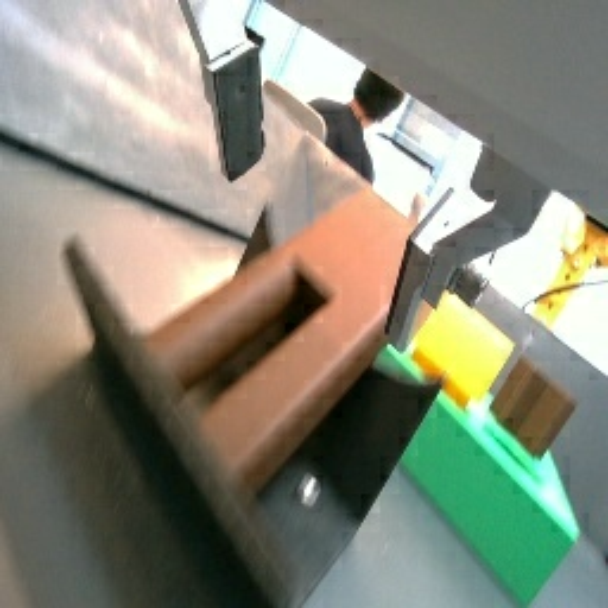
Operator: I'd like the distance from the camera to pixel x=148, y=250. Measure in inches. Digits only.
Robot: 11.1
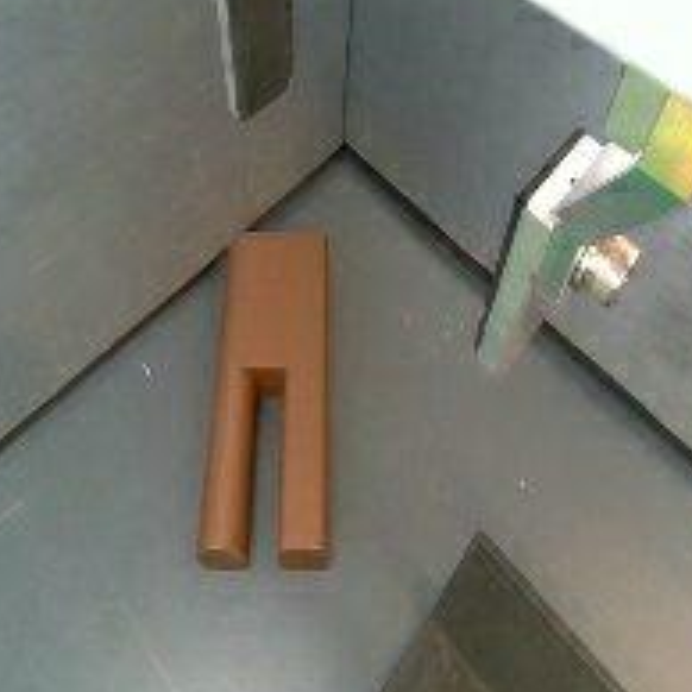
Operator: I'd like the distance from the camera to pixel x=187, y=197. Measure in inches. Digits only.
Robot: 13.6
